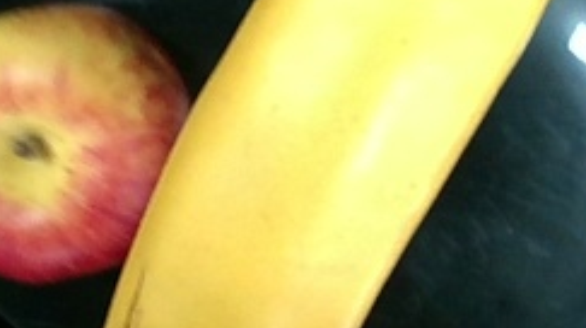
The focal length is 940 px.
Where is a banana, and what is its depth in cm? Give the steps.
Pixel: (384, 34)
Endpoints: (156, 187), (386, 274)
Apparent size = sqrt((386 - 156)**2 + (274 - 187)**2) = 246 px
Physical size ~ 3.5 cm
Depth = focal length * physical size / apparent size = 940 * 3.5 / 246 = 13.4 cm
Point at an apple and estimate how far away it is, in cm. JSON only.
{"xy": [51, 107], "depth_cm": 22.7}
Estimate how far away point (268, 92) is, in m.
0.128
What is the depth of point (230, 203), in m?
0.130
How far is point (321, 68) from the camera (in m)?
0.126
